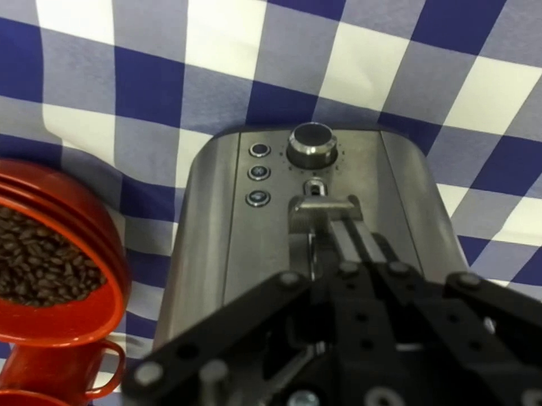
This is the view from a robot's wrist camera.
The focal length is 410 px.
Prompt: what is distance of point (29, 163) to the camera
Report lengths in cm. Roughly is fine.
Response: It's about 26 cm away.

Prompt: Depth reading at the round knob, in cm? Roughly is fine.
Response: 20 cm.

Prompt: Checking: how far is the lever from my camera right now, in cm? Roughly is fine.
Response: About 17 cm.

